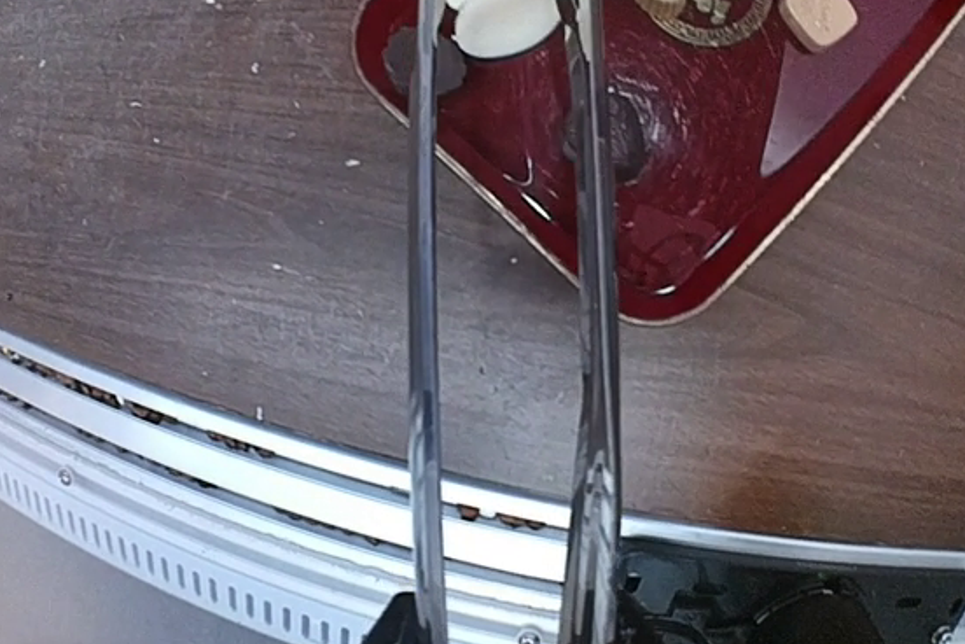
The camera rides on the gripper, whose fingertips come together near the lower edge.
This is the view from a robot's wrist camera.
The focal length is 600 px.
- tool-frame move to the dark round chocolate located at (455, 76): Left: 0.7 inches; up: 3.1 inches; forward: 5.9 inches
- sideways and up-down gripper shift to the tray located at (750, 119): Right: 3.6 inches; up: 2.6 inches
- the tray located at (750, 119) approach-axis distance ahead of gripper: 5.9 inches
